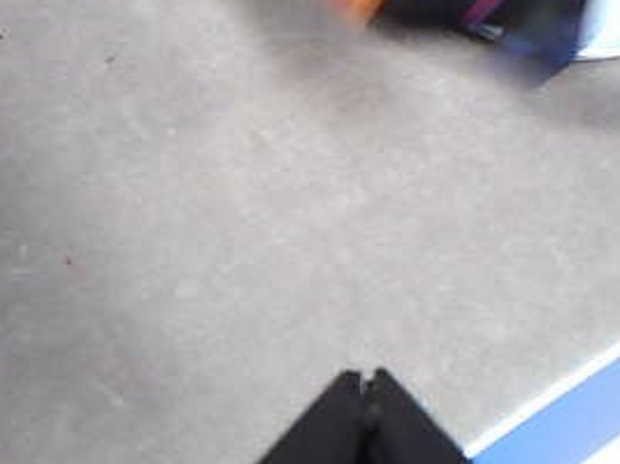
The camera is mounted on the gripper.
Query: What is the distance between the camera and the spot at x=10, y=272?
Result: 0.418 metres
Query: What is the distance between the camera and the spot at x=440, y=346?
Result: 0.437 metres
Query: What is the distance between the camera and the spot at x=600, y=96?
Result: 0.503 metres
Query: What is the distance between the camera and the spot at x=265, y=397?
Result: 0.416 metres
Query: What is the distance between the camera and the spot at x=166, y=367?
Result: 0.414 metres
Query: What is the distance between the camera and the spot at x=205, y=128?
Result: 0.459 metres
